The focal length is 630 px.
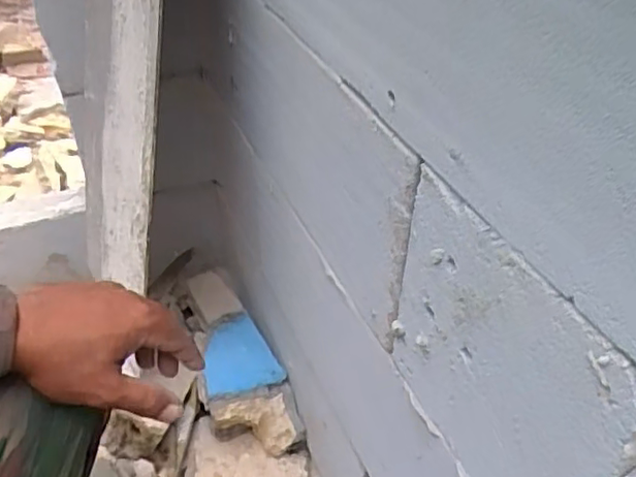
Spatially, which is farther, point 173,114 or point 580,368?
point 173,114

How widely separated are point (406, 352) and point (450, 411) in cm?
6.2

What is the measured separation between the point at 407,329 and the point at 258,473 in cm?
48.3

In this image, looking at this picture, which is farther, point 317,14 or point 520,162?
point 317,14

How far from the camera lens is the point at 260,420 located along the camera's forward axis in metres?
0.863

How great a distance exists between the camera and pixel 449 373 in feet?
1.440

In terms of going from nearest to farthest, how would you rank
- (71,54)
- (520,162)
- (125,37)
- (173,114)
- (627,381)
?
(627,381), (520,162), (125,37), (71,54), (173,114)

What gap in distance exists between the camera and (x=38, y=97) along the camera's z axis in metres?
1.608

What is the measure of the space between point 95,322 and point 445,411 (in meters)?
0.263

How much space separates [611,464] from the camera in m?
0.306

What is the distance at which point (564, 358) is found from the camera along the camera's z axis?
31.7 centimetres

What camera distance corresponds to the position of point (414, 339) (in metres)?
0.481

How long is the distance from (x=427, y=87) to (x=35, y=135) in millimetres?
1296

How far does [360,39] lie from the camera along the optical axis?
46.0 centimetres

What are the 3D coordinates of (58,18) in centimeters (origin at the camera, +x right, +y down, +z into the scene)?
(-34.1, -29.0, 82.9)

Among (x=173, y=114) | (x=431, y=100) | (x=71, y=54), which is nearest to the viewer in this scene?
(x=431, y=100)

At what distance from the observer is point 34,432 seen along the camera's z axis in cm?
44.7

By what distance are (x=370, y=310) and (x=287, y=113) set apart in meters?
0.230

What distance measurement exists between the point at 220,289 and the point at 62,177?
525 millimetres

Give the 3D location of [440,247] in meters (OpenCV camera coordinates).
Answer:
(0.079, 0.006, 0.408)

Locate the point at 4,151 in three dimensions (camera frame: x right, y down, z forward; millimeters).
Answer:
(-693, -193, 1394)

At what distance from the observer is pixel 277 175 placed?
2.395 ft
